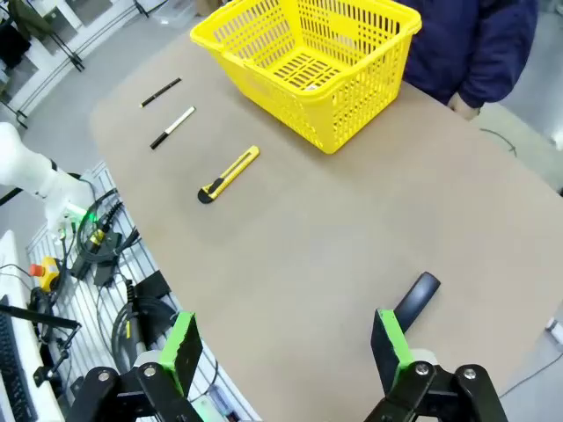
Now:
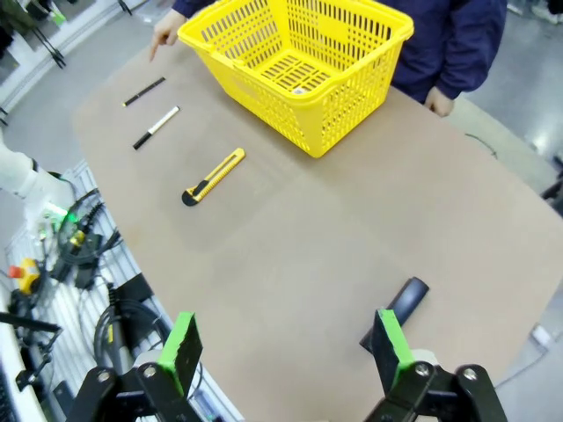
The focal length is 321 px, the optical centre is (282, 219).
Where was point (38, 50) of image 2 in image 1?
[56, 54]
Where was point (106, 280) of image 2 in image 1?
[125, 277]
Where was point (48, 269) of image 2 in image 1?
[69, 267]
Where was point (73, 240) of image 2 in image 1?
[92, 239]
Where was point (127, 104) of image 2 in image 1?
[143, 105]
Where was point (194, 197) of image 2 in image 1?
[210, 195]
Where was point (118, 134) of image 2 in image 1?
[135, 135]
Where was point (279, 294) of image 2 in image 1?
[292, 290]
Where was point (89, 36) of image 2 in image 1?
[106, 39]
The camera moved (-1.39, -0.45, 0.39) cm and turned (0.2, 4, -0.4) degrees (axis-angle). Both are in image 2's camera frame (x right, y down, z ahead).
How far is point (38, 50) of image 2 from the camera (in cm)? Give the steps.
Same point in image 1: (56, 54)
Lens distortion: too large to triangulate
Estimated depth ≈ 260.2 cm
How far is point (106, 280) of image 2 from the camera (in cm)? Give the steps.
Same point in image 1: (125, 277)
Lens distortion: too large to triangulate
Estimated depth ≈ 70.5 cm
